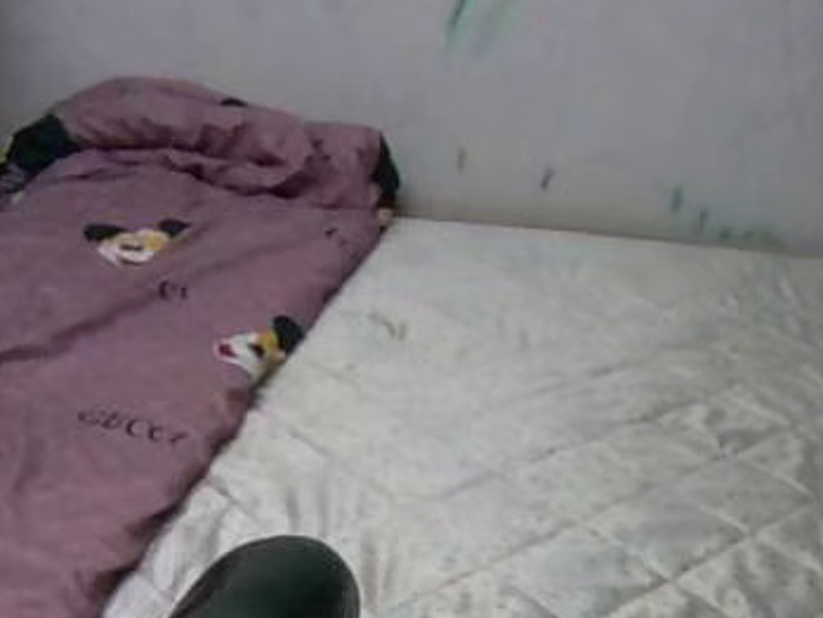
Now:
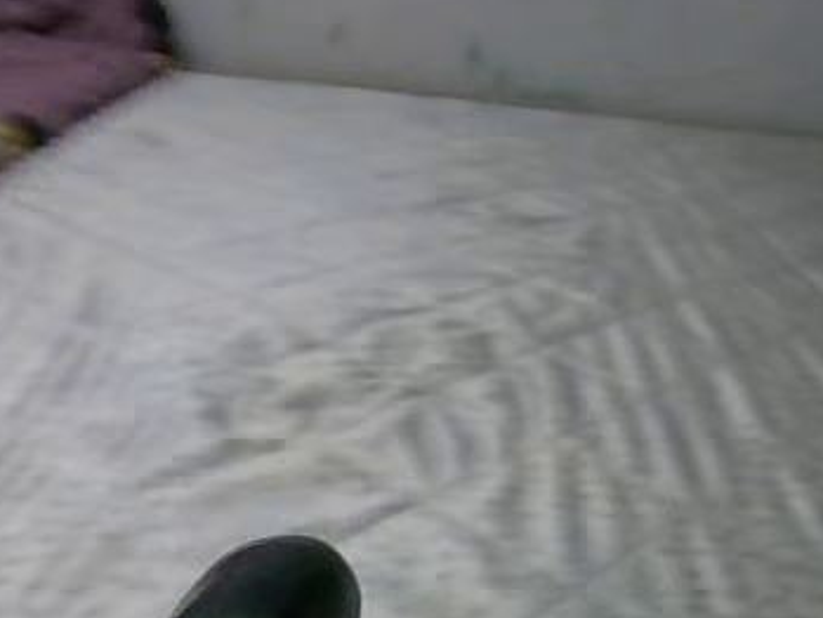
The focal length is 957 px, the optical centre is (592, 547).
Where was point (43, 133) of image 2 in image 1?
[300, 332]
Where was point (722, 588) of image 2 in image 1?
out of view
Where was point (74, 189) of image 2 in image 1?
[334, 407]
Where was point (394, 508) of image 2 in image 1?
out of view
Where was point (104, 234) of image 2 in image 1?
[368, 472]
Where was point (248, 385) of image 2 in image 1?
out of view
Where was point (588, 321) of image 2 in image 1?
[820, 595]
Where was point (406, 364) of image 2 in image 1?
out of view
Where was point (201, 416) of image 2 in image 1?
out of view
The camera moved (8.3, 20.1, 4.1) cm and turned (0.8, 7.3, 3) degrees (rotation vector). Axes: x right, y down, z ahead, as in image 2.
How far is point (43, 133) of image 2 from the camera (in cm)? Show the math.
Same point in image 1: (300, 332)
Lens distortion: small
With the camera's turn undone = (300, 332) rotated by (-0.8, -7.3, -3) degrees = (150, 355)
Disparity in y = 355 − 133 = 222 px
Pixels from centre = 355 − 547 = -192 px
Depth = (focal length × move down − pixels from centre × move ahead) ÷ disparity = (957 × 20.1 − (-192) × 4.1) ÷ 222 = (19235.7 − (-787.2)) ÷ 222 = 20022.9 ÷ 222 = 90.2 cm
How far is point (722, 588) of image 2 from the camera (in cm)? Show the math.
Same point in image 1: out of view, so can't triangulate
Depth by eye ≈ 43.6 cm
